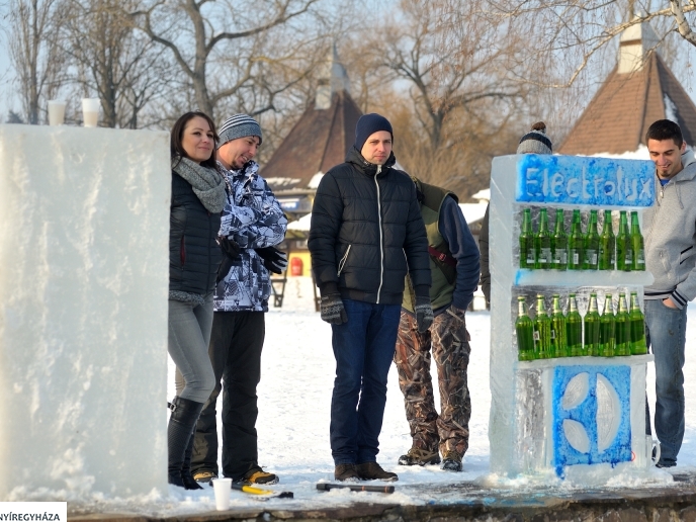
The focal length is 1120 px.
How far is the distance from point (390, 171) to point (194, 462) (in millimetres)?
1956

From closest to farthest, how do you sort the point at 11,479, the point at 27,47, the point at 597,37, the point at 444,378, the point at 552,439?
the point at 11,479
the point at 552,439
the point at 444,378
the point at 597,37
the point at 27,47

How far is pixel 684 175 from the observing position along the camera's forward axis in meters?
6.74

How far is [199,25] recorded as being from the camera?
1263 inches

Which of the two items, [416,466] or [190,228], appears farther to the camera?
[416,466]

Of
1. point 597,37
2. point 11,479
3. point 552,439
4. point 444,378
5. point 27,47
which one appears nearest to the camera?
point 11,479

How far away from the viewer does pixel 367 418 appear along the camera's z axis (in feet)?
20.4

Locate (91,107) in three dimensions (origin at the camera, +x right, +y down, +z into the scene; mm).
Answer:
(-1152, -689, 5059)

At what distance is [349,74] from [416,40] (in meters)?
3.15

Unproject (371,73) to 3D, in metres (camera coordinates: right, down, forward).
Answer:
(0.90, -7.07, 42.21)

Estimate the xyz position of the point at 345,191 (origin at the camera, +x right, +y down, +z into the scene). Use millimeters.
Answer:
(-14, -381, 6158)

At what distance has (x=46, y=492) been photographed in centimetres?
481

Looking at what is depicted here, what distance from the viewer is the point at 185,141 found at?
570 centimetres

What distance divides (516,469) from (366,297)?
120 centimetres

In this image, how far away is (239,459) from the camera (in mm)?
6201

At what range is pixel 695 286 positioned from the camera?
21.6ft

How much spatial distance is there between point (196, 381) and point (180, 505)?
29.4 inches

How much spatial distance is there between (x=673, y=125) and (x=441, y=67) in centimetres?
690

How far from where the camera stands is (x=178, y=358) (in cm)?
550

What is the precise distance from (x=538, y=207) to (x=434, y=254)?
124cm

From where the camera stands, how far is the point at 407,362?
717 centimetres

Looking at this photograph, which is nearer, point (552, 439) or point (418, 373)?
point (552, 439)
